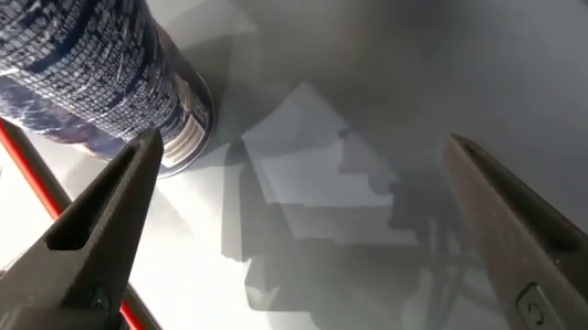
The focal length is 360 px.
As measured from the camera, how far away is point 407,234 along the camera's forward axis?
0.626 feet

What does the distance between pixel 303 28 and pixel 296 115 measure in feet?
0.18

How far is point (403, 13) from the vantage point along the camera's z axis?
0.711 ft

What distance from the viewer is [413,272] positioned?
0.615 feet

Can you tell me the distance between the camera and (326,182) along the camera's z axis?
0.641 feet

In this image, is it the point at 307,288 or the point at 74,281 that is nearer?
the point at 74,281

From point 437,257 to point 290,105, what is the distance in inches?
4.41

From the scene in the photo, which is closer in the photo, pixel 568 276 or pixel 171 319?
pixel 568 276

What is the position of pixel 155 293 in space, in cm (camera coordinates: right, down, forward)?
(-7.1, 6.6, 18.2)

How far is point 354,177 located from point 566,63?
143 mm

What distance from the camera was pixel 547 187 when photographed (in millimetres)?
198

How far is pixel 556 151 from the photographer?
20.2 cm

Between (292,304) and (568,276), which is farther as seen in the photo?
(292,304)

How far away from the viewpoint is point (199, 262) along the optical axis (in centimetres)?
18.6

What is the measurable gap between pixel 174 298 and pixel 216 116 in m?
0.10

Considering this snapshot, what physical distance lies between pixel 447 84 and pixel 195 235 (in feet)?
0.54

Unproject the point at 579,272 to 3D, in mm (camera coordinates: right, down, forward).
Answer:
(56, 21, 74)

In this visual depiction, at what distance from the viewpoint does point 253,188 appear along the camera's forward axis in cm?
19.4

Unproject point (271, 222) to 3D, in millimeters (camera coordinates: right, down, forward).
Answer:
(-12, 30, 190)

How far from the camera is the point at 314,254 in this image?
0.19 m

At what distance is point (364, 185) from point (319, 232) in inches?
1.35
